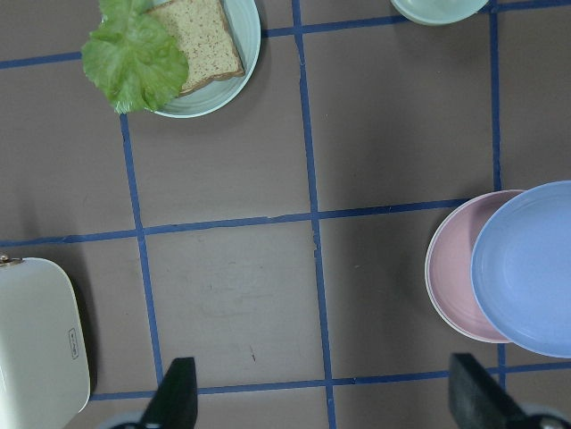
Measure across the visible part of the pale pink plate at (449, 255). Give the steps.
Real size ≈ 18.0 cm
Opposite edges: (465, 334), (475, 198)
Apparent size = √((475 − 465)² + (334 − 198)²) = 136 px
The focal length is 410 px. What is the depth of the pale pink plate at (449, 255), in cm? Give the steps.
Distance = focal length × real size ÷ apparent size = 410 × 18.0 ÷ 136 = 54.3 cm
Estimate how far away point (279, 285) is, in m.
0.574
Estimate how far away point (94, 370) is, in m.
0.605
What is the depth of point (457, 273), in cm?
55.4
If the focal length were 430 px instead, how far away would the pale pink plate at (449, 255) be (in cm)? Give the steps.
Distance = focal length × real size ÷ apparent size = 430 × 18.0 ÷ 136 = 56.9 cm
